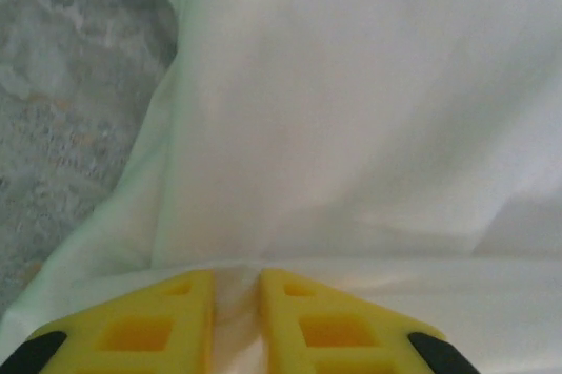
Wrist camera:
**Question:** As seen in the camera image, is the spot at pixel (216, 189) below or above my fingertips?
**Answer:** above

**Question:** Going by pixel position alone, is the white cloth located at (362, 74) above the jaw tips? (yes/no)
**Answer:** yes

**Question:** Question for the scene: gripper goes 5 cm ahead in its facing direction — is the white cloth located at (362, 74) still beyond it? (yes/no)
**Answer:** no

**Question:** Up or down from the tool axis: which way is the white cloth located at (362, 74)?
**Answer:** up

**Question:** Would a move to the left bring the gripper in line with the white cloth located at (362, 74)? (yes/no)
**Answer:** no

